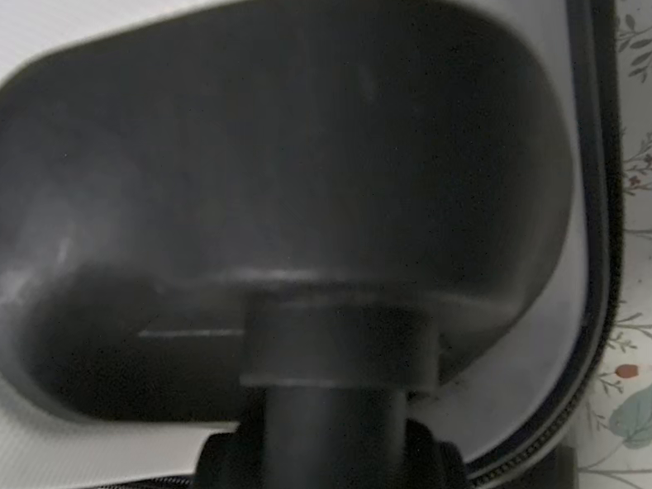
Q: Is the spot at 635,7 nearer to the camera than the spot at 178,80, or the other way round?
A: the spot at 178,80
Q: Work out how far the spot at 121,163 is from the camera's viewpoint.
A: 0.064 m
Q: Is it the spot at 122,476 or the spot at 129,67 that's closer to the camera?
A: the spot at 129,67
